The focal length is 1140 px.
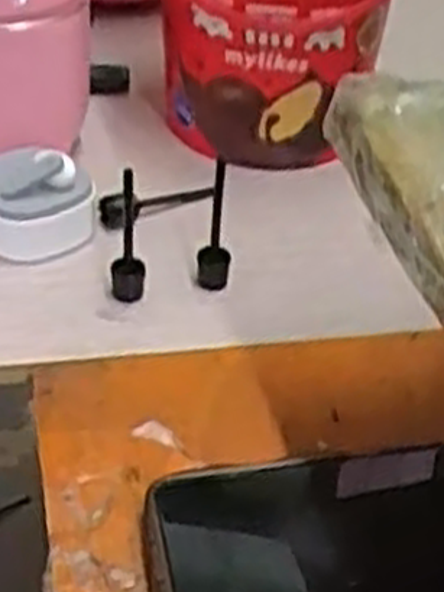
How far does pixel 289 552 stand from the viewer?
0.378 m

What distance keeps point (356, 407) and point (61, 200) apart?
16.7 centimetres

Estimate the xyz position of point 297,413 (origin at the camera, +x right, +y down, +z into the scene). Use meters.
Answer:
(0.030, 0.047, 0.450)

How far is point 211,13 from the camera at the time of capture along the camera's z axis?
1.777 ft

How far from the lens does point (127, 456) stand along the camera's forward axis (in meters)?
0.429

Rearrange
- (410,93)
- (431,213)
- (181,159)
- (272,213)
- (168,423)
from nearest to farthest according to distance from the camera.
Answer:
(431,213)
(410,93)
(168,423)
(272,213)
(181,159)

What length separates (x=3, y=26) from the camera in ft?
1.720

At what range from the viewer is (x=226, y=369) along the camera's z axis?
0.465 meters

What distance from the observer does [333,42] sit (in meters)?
0.553

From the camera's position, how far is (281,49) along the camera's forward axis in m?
0.544

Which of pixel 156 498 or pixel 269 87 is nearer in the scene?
pixel 156 498

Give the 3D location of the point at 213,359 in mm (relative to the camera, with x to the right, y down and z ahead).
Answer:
(-4, 26, 472)

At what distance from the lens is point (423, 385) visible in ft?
1.493

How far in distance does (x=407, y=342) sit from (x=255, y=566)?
0.485ft

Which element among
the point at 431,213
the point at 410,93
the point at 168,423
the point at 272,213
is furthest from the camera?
the point at 272,213

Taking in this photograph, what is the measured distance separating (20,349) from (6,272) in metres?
0.048

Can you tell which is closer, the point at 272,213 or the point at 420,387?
the point at 420,387

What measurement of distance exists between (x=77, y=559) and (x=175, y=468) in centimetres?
5.4

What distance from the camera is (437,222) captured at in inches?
12.81

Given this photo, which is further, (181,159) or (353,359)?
(181,159)

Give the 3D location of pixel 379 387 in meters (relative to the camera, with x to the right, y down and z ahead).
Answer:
(0.064, 0.037, 0.459)

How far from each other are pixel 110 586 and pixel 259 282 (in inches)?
6.90

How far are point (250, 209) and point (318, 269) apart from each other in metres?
0.051
